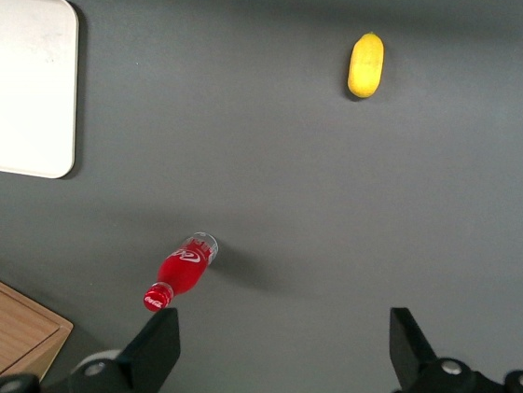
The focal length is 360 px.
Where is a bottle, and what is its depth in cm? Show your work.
Position in the image: (183, 268)
Opposite edges: (166, 259), (193, 286)
Apparent size = √((193 - 166)² + (286 - 259)²) = 38 px
Real size ≈ 5.1 cm
Depth = focal length · real size / apparent size = 360 · 5.1 / 38 = 48.3 cm
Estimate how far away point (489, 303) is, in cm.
61.3
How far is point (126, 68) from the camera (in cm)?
54.1
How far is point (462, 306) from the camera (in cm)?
61.4
